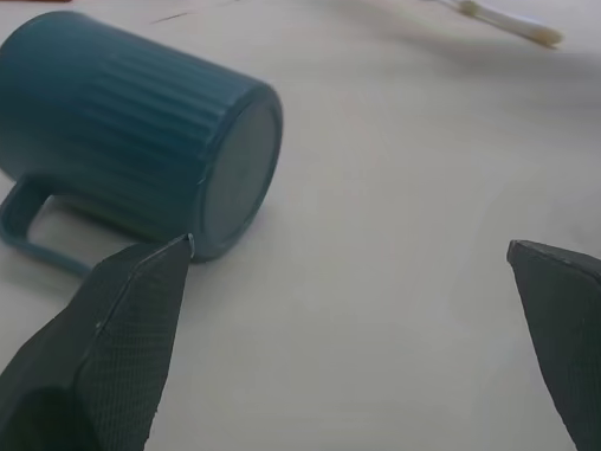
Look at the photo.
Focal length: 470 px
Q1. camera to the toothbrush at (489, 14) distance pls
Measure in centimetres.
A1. The distance from the camera to the toothbrush at (489, 14) is 45.8 centimeters.

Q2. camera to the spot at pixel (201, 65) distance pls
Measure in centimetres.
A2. The distance from the camera to the spot at pixel (201, 65) is 17.1 centimeters.

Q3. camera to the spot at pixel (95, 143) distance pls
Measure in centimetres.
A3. The distance from the camera to the spot at pixel (95, 143) is 15.7 centimeters.

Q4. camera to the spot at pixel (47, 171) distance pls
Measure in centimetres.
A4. The distance from the camera to the spot at pixel (47, 171) is 16.7 centimeters.

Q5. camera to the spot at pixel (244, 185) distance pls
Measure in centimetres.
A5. The distance from the camera to the spot at pixel (244, 185) is 17.8 centimeters.

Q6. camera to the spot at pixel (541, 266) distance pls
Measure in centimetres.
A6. The distance from the camera to the spot at pixel (541, 266) is 8.7 centimeters.

